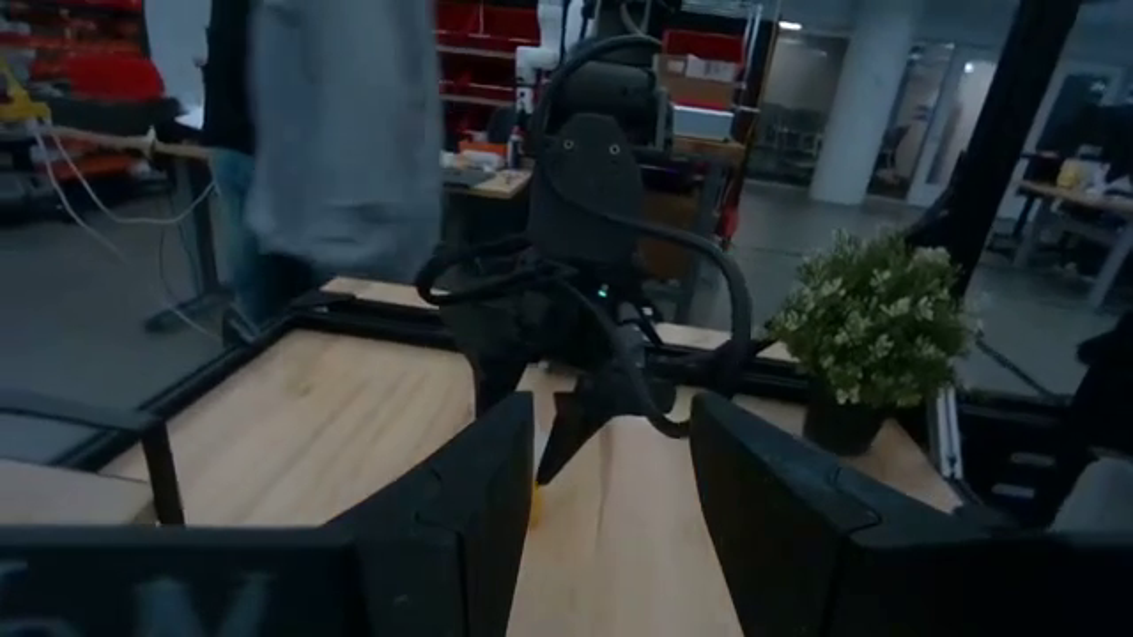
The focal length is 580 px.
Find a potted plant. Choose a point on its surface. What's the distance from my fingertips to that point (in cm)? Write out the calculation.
Where the fingertips would meet: at (623, 423), depth ≈ 11.0 cm
Potted plant: at (871, 324), depth ≈ 47.8 cm
Ahead = object depth - fingertip depth = 47.8 - 11.0 = 36.8 cm
Right of the fingertips ≈ 24.3 cm
Down from the fingertips ≈ -1.8 cm
Distance = √(ahead² + right² + down²) = √(36.8² + 24.3² + (-1.8)²) = 44.1 cm
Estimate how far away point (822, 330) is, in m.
0.510
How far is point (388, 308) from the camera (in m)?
0.754
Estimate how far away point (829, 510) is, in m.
0.064
